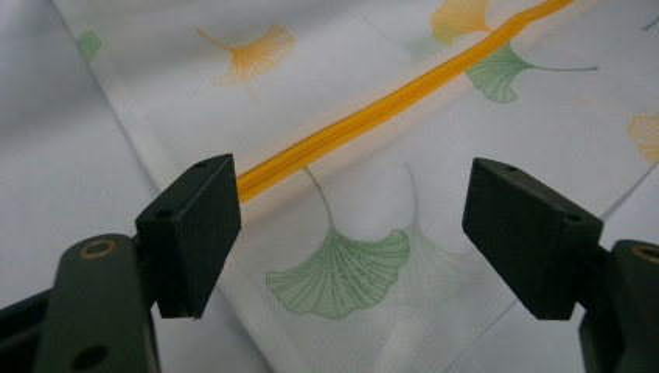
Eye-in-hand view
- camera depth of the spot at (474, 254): 12.9 cm
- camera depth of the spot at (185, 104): 16.9 cm
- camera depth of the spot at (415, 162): 15.0 cm
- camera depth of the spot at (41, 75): 18.0 cm
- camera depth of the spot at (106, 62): 18.5 cm
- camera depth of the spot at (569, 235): 6.8 cm
